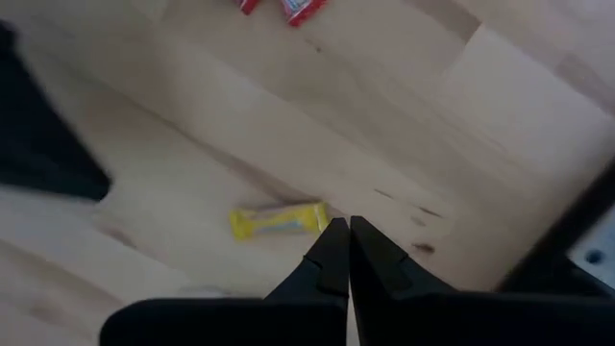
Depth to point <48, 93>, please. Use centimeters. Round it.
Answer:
18 centimeters
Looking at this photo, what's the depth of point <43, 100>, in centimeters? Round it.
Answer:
14 centimeters
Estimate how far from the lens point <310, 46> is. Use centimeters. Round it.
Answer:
17 centimeters
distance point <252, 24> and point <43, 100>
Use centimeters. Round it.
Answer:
11 centimeters
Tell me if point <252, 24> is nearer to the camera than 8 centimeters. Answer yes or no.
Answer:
no
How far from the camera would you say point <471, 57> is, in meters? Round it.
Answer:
0.17 meters
